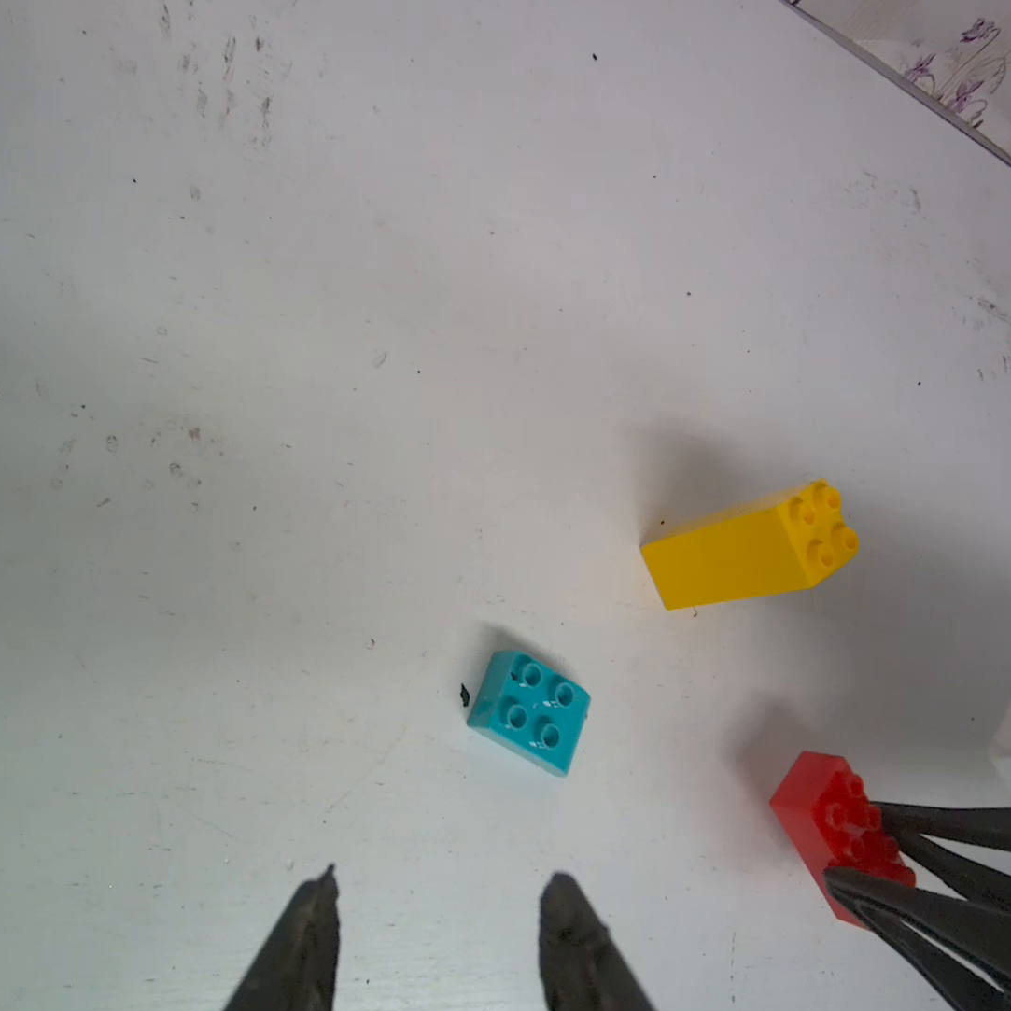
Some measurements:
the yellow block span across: 3.6 centimeters
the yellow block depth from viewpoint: 24.4 centimeters
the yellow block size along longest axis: 8.1 centimeters
